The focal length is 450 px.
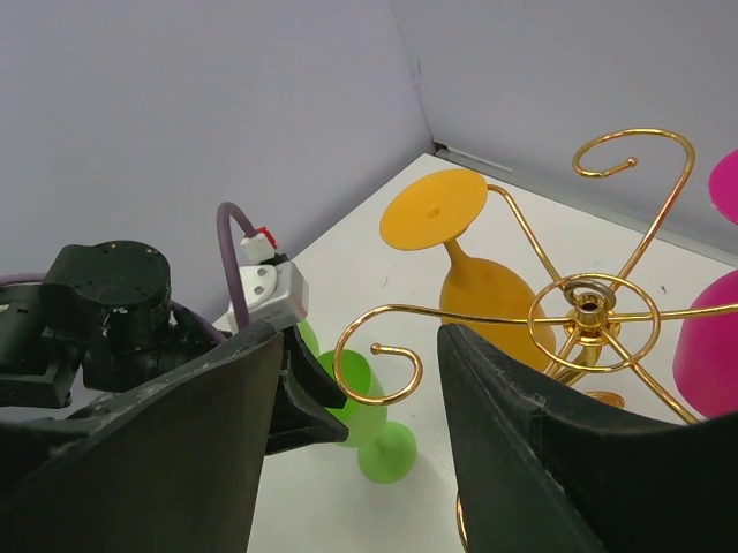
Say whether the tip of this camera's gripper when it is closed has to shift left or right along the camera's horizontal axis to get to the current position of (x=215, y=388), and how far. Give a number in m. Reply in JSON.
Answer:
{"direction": "left", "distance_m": 0.027}

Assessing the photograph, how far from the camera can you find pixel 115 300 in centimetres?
26.5

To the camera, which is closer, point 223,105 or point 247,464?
point 247,464

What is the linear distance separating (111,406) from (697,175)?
26.25 inches

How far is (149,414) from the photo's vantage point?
0.07 meters

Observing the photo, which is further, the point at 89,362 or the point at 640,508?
the point at 89,362

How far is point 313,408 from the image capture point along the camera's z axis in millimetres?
361

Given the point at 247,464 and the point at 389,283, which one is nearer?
the point at 247,464

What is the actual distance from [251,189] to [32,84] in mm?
328

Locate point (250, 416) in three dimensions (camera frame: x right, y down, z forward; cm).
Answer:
(-2.8, 3.5, 11.0)

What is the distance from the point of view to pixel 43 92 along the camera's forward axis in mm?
561

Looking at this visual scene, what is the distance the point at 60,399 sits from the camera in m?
0.29

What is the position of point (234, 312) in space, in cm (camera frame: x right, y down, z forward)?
(-8.3, 2.5, 28.6)

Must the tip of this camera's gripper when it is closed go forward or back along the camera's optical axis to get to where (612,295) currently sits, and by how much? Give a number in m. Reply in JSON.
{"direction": "forward", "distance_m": 0.057}

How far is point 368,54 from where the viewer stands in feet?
2.59

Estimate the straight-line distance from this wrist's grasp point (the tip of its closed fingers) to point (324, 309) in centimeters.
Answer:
59.5

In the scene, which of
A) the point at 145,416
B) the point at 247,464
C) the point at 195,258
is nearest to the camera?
the point at 145,416

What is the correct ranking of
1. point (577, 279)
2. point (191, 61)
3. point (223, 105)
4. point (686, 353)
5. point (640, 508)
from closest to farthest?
point (640, 508)
point (577, 279)
point (686, 353)
point (191, 61)
point (223, 105)

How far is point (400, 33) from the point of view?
79.9cm

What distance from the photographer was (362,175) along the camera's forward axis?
90.7cm

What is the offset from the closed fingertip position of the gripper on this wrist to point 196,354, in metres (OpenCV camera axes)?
(-0.117, 0.039, 0.170)

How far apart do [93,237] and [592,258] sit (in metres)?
0.73

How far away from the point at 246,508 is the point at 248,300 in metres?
0.19

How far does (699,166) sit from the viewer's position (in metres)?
0.54

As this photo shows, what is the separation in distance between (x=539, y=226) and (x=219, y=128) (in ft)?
1.70

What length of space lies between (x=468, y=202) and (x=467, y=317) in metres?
0.07

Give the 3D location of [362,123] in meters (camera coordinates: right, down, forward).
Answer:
(-0.006, -0.281, 0.851)
